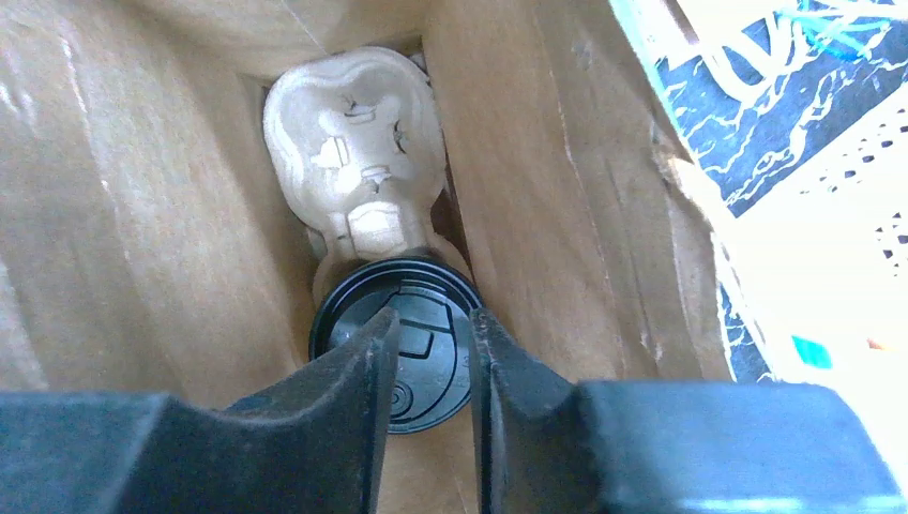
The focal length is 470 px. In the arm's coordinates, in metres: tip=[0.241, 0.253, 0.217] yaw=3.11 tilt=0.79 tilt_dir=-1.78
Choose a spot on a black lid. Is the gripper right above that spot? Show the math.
Black lid: at (418, 286)
Spot straight below the gripper: (411, 288)
Offset right in the picture: about 0.003 m
Offset up in the picture: about 0.001 m
Picture right, in the arm's axes = (cos(yaw), sin(yaw)) = (cos(3.11), sin(3.11)) = (-1.000, 0.032)
Picture up, in the arm's axes = (-sin(yaw), cos(yaw)) = (-0.032, -1.000)
Move = offset right * picture right + offset up * picture up = 0.003 * (-1.000, 0.032) + 0.001 * (-0.032, -1.000) = (-0.003, -0.001) m
Goal = tip + move = (0.241, 0.253) + (-0.003, -0.001) = (0.238, 0.252) m
Length of the move = sqrt((-0.003)^2 + (-0.001)^2) = 0.003 m
Lined up (within 0.02 m)? 0.003 < 0.02, so yes
